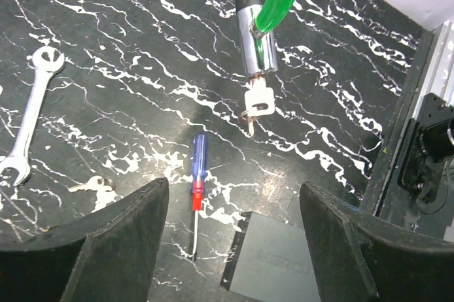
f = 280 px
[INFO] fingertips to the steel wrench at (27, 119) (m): 0.327
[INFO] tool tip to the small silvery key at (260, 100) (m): 0.057
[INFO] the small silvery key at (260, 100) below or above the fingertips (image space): above
